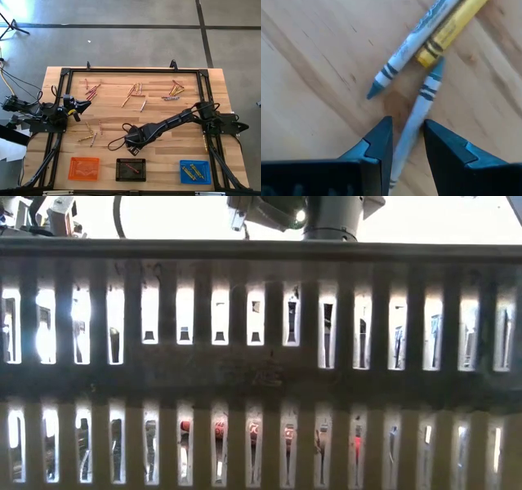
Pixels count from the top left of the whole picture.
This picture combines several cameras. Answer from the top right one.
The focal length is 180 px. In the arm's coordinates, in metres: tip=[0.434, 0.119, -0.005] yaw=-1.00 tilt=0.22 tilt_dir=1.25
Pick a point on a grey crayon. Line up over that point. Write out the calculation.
Grey crayon: at (423, 99)
Spot straight below the gripper: (413, 125)
Gap right in the image ≈ 0.006 m
Gap up in the image ≈ 0.018 m
Image right, in the arm's axes = (cos(yaw), sin(yaw)) = (cos(-1.00), sin(-1.00)) = (0.540, -0.841)
Image up, in the arm's axes = (-sin(yaw), cos(yaw)) = (0.841, 0.540)
Move = gap right × image right + gap up × image up = 0.006 × (0.540, -0.841) + 0.018 × (0.841, 0.540) = (0.018, 0.005) m
Goal = tip + move = (0.434, 0.119) + (0.018, 0.005) = (0.452, 0.124) m
Length of the move = √(0.018² + 0.005²) = 0.019 m
Already lined up (within 0.02 m)? 0.019 < 0.02, so yes
